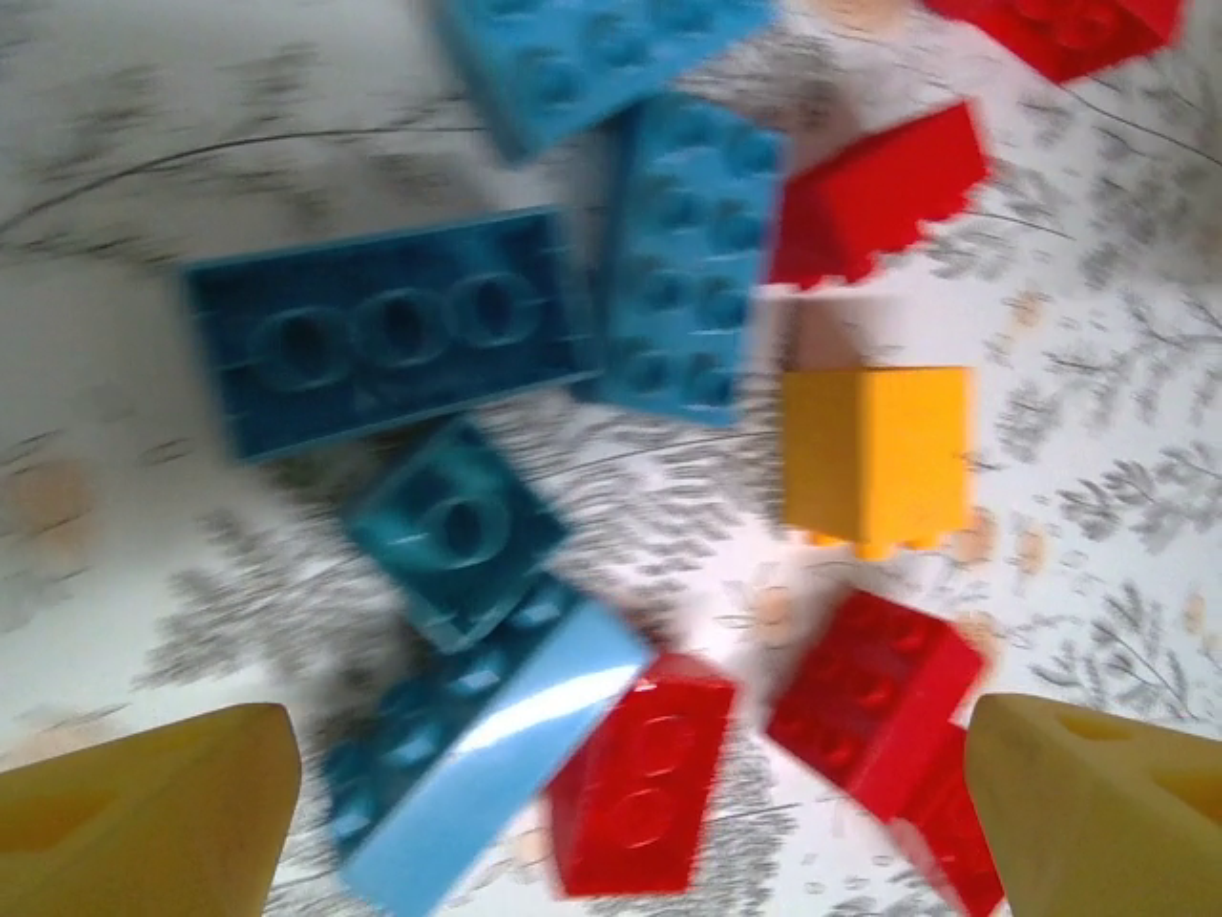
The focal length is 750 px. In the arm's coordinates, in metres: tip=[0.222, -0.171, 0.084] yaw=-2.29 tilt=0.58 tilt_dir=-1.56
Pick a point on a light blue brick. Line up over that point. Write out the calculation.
Light blue brick: pixel (478, 736)
Where the gripper would land: (523, 637)
Offset right in the image: about -0.009 m
Offset up in the image: about -0.016 m
Image right, in the arm's axes = (cos(yaw), sin(yaw)) = (cos(-2.29), sin(-2.29)) = (-0.659, -0.752)
Image up, in the arm's axes = (-sin(yaw), cos(yaw)) = (0.752, -0.659)
Move = offset right * image right + offset up * image up = -0.009 * (-0.659, -0.752) + (-0.016) * (0.752, -0.659) = (-0.006, 0.017) m
Goal = tip + move = (0.222, -0.171) + (-0.006, 0.017) = (0.216, -0.154) m
Distance to move = sqrt((-0.006)^2 + 0.017^2) = 0.018 m
Lined up before the move (within 0.02 m)? 0.018 < 0.02, so yes
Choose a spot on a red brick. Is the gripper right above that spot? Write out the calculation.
Red brick: pixel (640, 774)
Where the gripper would land: (523, 637)
Offset right in the image: about 0.027 m
Offset up in the image: about -0.036 m
Image right, in the arm's axes = (cos(yaw), sin(yaw)) = (cos(-2.29), sin(-2.29)) = (-0.659, -0.752)
Image up, in the arm's axes = (-sin(yaw), cos(yaw)) = (0.752, -0.659)
Move = offset right * image right + offset up * image up = 0.027 * (-0.659, -0.752) + (-0.036) * (0.752, -0.659) = (-0.045, 0.003) m
Goal = tip + move = (0.222, -0.171) + (-0.045, 0.003) = (0.177, -0.168) m
Distance to move = sqrt((-0.045)^2 + 0.003^2) = 0.045 m
Lined up (within 0.02 m)? 0.045 >= 0.02, so no
